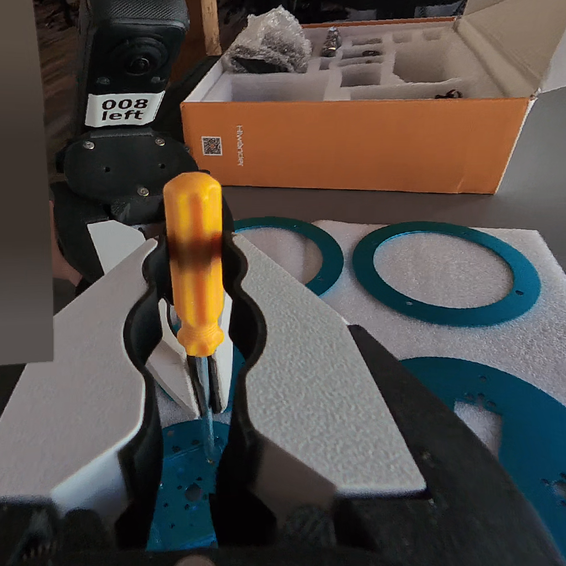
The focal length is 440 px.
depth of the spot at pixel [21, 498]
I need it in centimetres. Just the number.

5.8

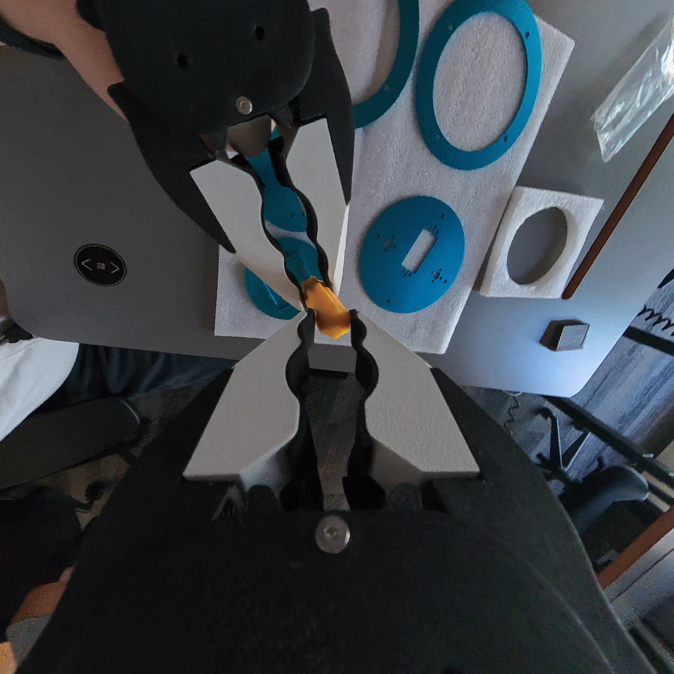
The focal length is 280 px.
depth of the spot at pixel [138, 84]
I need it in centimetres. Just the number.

10.2

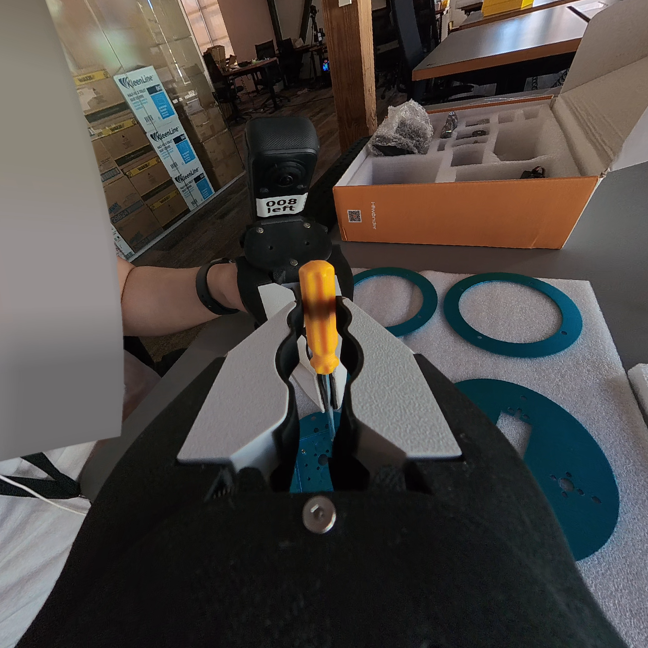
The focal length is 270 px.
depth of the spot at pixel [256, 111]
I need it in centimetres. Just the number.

490.8

